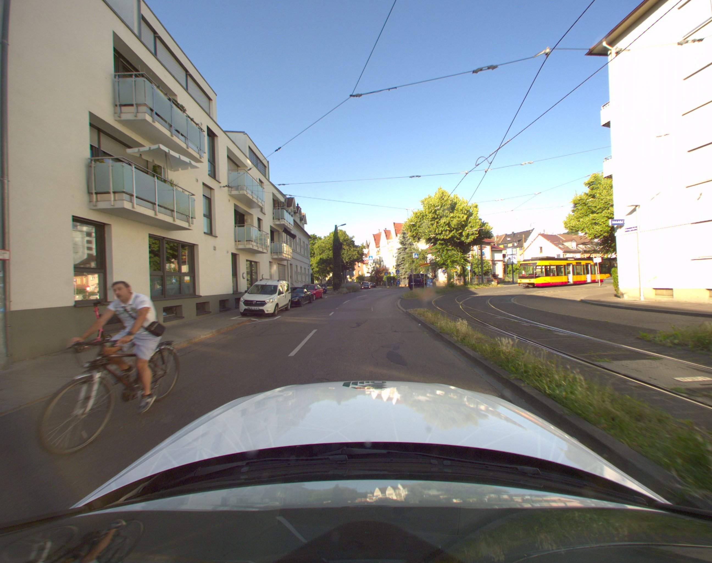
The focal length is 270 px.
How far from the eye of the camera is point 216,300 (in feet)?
44.9

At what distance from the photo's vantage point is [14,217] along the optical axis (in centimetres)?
580

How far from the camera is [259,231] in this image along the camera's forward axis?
20.7 m

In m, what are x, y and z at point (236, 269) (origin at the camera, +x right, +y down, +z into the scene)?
(-7.63, -0.60, 16.26)

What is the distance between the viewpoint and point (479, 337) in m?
6.45

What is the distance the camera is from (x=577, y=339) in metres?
6.08

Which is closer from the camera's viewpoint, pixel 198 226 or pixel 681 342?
pixel 681 342

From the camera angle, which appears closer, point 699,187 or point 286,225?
point 699,187

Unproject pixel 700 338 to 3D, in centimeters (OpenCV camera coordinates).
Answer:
(623, 106, 489)

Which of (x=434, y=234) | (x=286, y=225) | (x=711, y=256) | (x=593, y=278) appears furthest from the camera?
(x=593, y=278)

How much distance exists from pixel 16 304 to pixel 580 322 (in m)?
14.0

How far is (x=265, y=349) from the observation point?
679cm

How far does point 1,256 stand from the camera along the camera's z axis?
524 centimetres

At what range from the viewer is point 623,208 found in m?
13.6

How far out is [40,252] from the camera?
6261 mm

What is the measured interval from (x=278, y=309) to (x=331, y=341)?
6.95 meters

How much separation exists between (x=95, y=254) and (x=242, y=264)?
30.1ft

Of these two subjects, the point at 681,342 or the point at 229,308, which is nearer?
the point at 681,342

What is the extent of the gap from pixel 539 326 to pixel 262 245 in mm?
15843

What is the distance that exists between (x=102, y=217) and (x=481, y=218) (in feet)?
121

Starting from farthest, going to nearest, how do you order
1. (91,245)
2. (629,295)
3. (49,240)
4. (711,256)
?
1. (629,295)
2. (711,256)
3. (91,245)
4. (49,240)

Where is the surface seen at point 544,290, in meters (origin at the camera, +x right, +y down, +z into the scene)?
(15.41, 0.90, 22.42)

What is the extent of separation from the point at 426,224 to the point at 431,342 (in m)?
24.9
